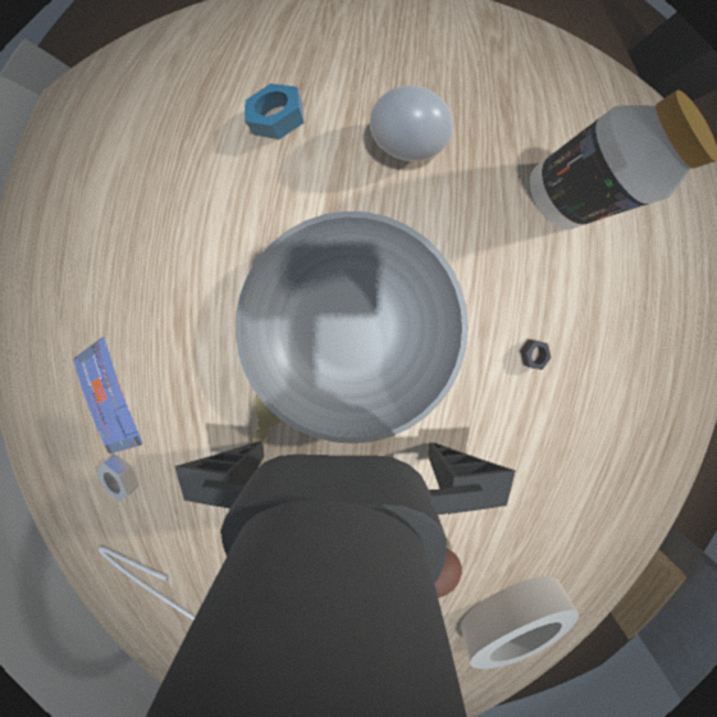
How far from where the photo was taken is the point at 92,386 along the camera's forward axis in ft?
0.540

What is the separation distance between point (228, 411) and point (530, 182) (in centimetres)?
23.2

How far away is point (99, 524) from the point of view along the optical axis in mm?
193

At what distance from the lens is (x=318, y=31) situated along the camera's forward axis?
0.117m

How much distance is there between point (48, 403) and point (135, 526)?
0.498ft

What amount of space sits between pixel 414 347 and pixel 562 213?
0.388ft

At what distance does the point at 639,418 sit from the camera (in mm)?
159

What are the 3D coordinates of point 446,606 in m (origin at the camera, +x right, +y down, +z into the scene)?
(0.080, 0.226, 0.192)

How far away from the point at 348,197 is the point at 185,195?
0.105 m

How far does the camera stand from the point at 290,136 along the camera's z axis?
136mm

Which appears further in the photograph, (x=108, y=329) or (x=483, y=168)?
(x=108, y=329)

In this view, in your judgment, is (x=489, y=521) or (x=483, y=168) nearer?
(x=483, y=168)

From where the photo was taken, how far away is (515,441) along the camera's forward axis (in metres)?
0.162

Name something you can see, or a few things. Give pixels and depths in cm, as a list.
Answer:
- bottle (604,173): 7.7 cm
- key (264,420): 16.1 cm
- ball (411,123): 10.0 cm
- nut (540,357): 15.0 cm
- card (106,398): 16.6 cm
- bowl (351,327): 15.0 cm

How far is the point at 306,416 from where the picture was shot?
14.1 cm

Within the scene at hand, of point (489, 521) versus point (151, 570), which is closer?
point (489, 521)

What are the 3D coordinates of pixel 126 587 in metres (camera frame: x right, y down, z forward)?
(-0.309, 0.304, 0.214)

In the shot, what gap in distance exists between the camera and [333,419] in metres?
0.144
